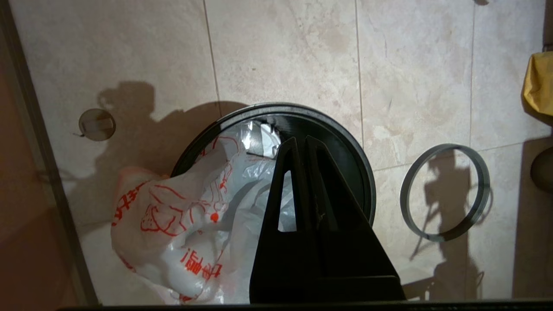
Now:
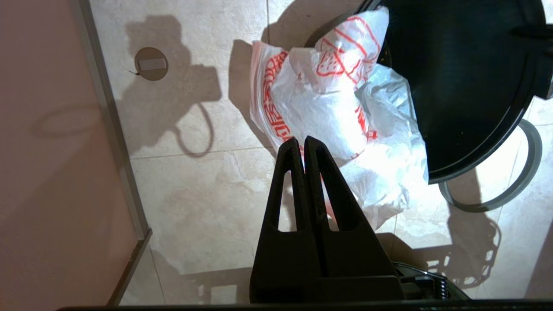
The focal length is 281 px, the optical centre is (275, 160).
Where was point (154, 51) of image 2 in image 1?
[100, 112]
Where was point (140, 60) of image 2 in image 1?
[84, 122]
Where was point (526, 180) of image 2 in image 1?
[482, 203]
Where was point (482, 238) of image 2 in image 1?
[456, 267]
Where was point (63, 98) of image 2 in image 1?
out of view
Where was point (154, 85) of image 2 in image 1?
[100, 145]
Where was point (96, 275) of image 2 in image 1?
out of view
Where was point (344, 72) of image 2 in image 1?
moved
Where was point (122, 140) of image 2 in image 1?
[65, 206]
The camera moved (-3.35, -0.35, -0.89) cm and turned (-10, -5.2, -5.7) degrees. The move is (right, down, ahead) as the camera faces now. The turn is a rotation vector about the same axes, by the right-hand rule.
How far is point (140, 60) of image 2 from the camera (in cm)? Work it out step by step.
Same point in image 1: (84, 122)
Lens distortion: small
Corrected for the turn = (84, 122) rotated by (10, 5.2, 5.7) degrees = (119, 56)
Parallax in x = 119 - 140 = -21 px
Pixels from centre = 119 - 275 = -156 px
Depth = (focal length × move right - pixels from centre × move ahead) / parallax = (281 × (-3.35) - (-156) × (-0.89)) / (-21) = (-941.35 - 138.84) / (-21) = -1080.19 / (-21) = 51.4 cm
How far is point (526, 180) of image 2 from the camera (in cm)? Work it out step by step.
Same point in image 1: (482, 203)
Lens distortion: small
Corrected for the turn = (482, 203) rotated by (10, 5.2, 5.7) degrees = (517, 178)
Parallax in x = 517 - 526 = -9 px, too small to triangulate
Estimated depth ≈ 71.8 cm
